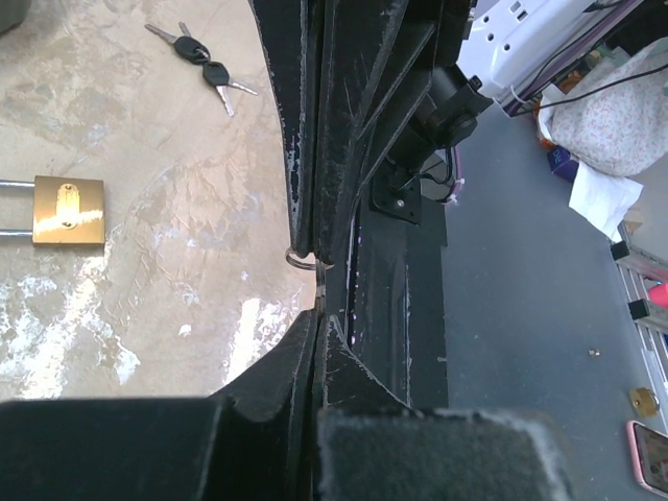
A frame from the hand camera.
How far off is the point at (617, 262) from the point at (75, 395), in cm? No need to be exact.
around 81 centimeters
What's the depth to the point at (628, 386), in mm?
around 570 millimeters
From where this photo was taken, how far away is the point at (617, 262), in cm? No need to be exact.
around 72 centimeters
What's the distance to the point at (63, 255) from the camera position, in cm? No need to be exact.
around 30 centimeters
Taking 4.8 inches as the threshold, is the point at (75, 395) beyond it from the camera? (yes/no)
yes
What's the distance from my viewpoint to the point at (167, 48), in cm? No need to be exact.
around 44 centimeters
